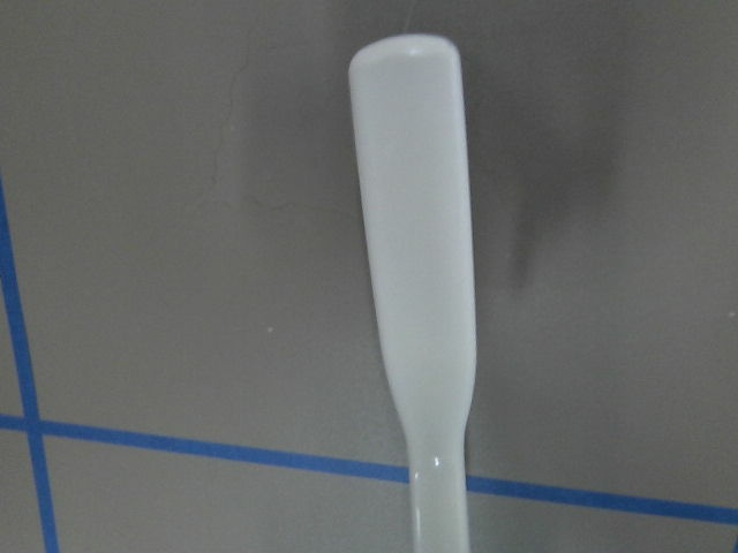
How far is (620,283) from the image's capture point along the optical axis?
248 millimetres

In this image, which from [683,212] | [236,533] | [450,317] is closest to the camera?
[450,317]

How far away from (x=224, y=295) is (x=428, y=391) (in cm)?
12.0

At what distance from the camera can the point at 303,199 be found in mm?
256

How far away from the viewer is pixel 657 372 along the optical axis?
0.852 feet

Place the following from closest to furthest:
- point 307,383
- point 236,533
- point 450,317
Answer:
point 450,317 → point 307,383 → point 236,533

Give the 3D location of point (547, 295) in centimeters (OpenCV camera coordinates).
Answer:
(8.4, 1.0, 25.5)

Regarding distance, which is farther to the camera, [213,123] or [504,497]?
[504,497]

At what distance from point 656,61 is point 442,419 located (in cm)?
17.5

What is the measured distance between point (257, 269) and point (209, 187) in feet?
0.152

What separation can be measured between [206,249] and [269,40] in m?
0.105

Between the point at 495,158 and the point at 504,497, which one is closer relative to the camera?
the point at 495,158

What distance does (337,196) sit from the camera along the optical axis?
0.830 ft

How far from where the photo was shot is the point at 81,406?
0.313 metres

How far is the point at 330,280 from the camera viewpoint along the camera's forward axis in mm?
268

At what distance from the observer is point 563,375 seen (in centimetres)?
26.6

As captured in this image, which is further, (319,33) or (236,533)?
(236,533)

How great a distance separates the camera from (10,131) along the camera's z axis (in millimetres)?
264

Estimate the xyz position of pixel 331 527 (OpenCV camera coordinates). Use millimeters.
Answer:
(-23, 150, 316)

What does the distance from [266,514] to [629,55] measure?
0.305 meters

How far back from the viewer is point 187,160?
10.12 inches

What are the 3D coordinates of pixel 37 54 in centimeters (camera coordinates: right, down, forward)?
(-15.7, -10.4, 25.0)

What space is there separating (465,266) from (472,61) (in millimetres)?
89
